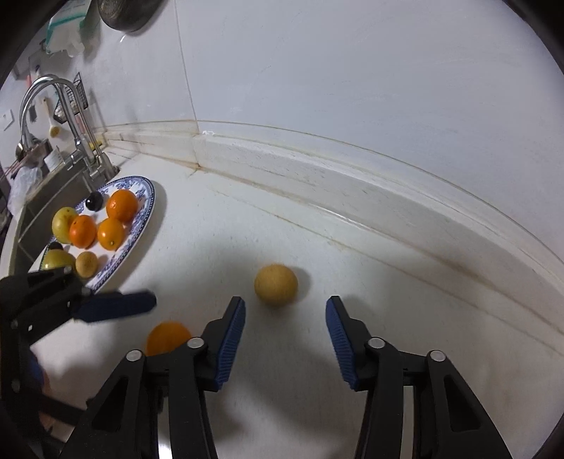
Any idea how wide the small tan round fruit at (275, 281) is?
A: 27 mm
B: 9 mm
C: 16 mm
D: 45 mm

A: 27 mm

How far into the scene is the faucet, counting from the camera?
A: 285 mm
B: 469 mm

A: 285 mm

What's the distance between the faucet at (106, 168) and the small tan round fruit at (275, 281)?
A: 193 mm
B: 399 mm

B: 399 mm

